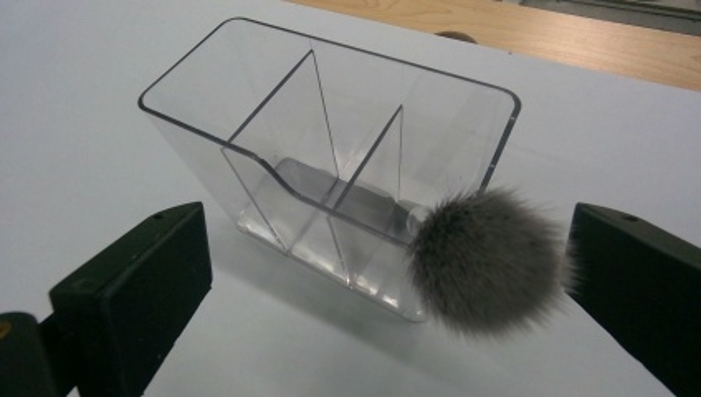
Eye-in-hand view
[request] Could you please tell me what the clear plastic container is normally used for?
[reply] Holding and organising small items
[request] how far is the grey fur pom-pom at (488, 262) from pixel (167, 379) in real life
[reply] approximately 0.182m
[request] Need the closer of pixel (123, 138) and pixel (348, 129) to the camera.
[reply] pixel (348, 129)
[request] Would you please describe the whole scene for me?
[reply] A clear plastic container with dividers sits on a white surface, with a fluffy grey ball at its near right corner. Two dark gripper fingers reach in from the left and right sides. A strip of light wood is visible along the top right of the view.
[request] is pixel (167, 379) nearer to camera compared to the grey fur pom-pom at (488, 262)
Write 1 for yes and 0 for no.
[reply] 0
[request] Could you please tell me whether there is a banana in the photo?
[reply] No, there isn't.
